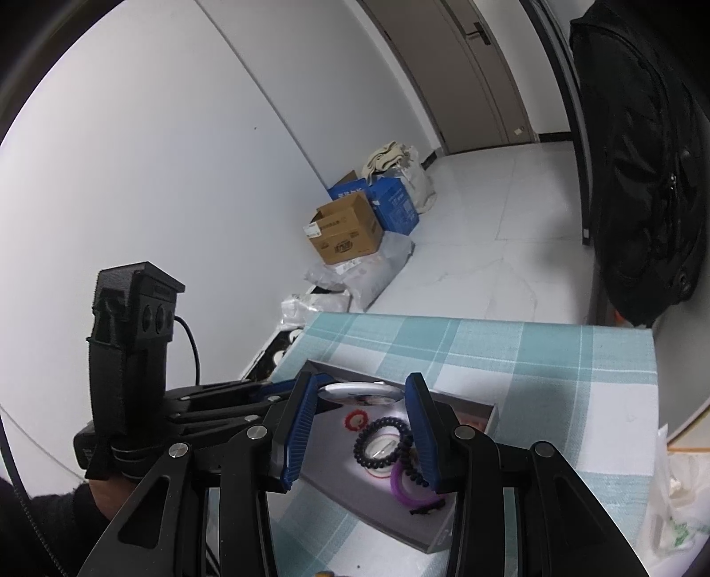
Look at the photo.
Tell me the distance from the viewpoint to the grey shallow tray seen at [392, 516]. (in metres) Around 0.165 metres.
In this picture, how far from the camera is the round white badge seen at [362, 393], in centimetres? Maybe 12.3 centimetres.
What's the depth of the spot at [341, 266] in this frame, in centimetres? 116.3 centimetres.
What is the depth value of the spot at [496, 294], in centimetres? 82.1 centimetres, roughly.
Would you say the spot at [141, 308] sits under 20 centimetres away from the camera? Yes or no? Yes.
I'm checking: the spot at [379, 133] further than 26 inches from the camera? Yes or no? Yes.
